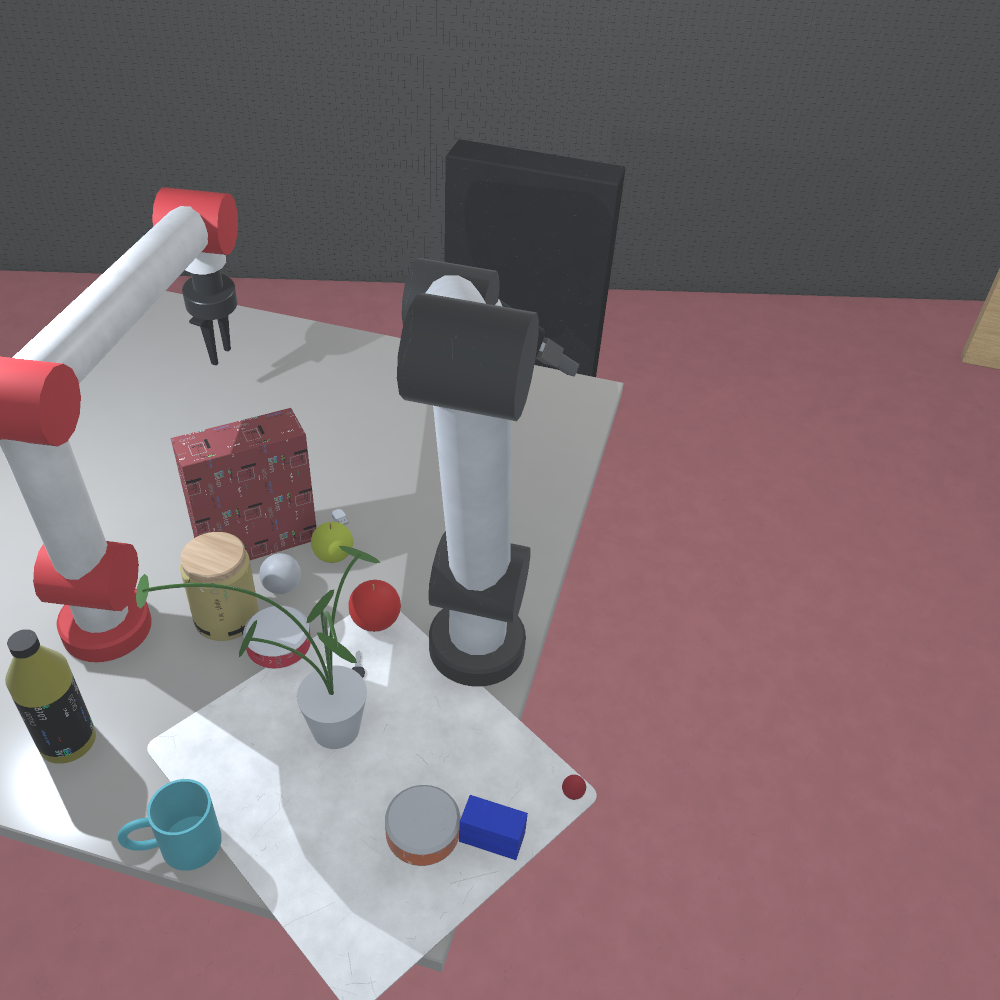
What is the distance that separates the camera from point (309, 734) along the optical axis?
3.993 feet

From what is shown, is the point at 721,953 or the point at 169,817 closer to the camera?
the point at 169,817

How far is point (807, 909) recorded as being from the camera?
1905 mm

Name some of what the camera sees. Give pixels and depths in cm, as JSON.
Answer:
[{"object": "ball", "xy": [574, 787], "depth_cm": 115.2}, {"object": "can", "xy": [422, 825], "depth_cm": 109.9}]

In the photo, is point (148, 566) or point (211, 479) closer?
point (211, 479)

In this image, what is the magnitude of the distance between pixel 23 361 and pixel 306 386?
72.5 cm

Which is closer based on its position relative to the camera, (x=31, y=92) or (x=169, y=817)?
(x=169, y=817)

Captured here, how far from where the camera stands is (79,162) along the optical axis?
3.163m

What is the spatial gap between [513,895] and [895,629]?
3.862 ft

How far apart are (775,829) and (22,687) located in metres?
1.519

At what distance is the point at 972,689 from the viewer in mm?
2308

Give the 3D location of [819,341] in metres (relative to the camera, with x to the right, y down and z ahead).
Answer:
(1.087, -0.539, 3.345)

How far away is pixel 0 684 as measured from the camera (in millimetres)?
1252

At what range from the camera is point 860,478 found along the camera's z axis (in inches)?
111.74

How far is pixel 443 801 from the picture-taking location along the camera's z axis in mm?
1122

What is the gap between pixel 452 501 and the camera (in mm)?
1034

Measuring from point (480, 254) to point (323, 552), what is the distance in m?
1.140

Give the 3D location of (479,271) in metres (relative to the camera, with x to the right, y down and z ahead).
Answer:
(-0.026, -0.293, 1.262)
